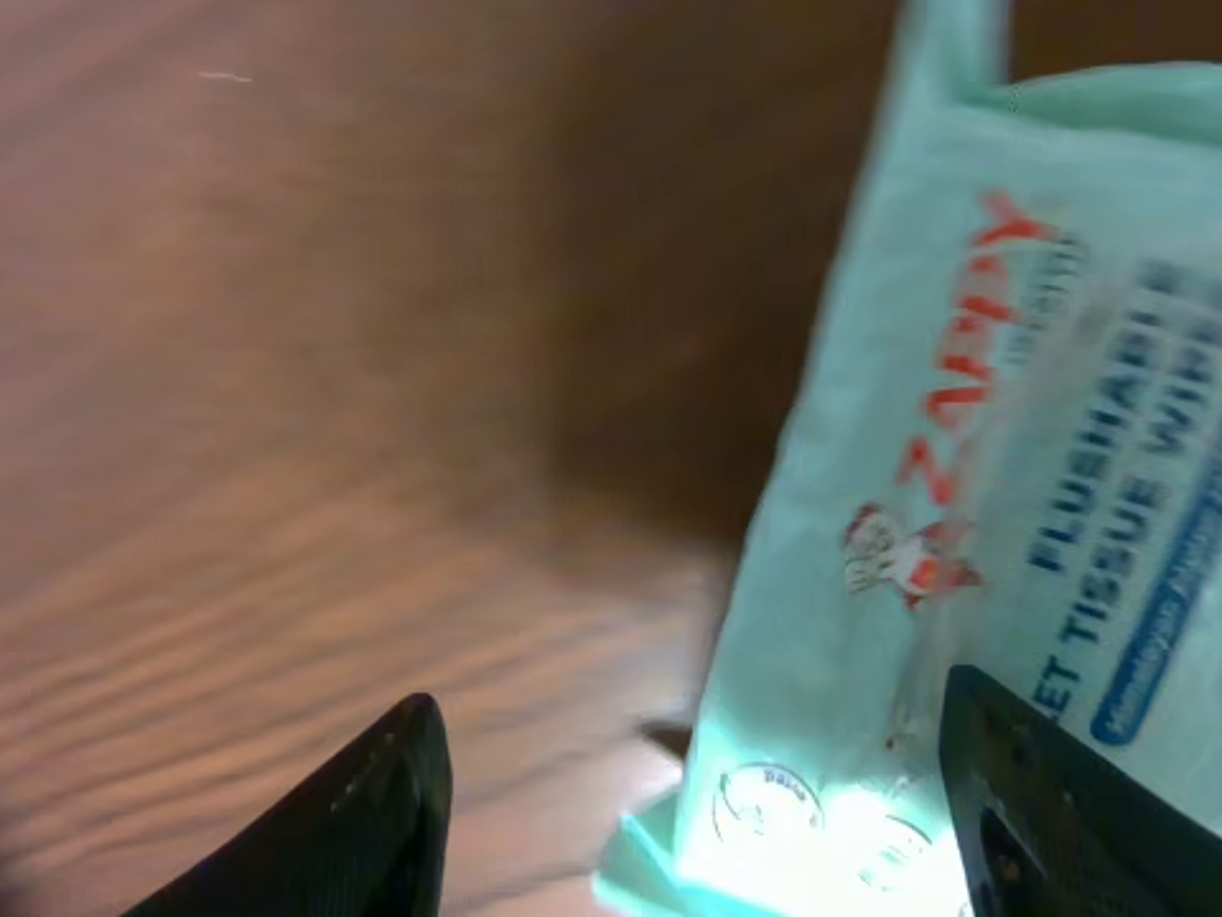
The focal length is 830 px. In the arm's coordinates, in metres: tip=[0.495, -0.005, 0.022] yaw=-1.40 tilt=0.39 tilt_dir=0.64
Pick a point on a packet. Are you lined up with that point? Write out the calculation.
Packet: pixel (1144, 421)
Where the gripper would land: (693, 714)
Offset right in the picture ≈ 0.051 m
Offset up in the picture ≈ 0.039 m
Picture right, in the arm's axes = (cos(yaw), sin(yaw)) = (cos(-1.40), sin(-1.40)) = (0.170, -0.985)
Picture up, in the arm's axes = (-sin(yaw), cos(yaw)) = (0.985, 0.170)
Move = offset right × picture right + offset up × picture up = 0.051 × (0.170, -0.985) + 0.039 × (0.985, 0.170) = (0.047, -0.044) m
Target = tip + move = (0.495, -0.005) + (0.047, -0.044) = (0.542, -0.049) m
Distance to move = √(0.047² + (-0.044)²) = 0.064 m
Lined up (within 0.02 m)? 0.064 ≥ 0.02, so no
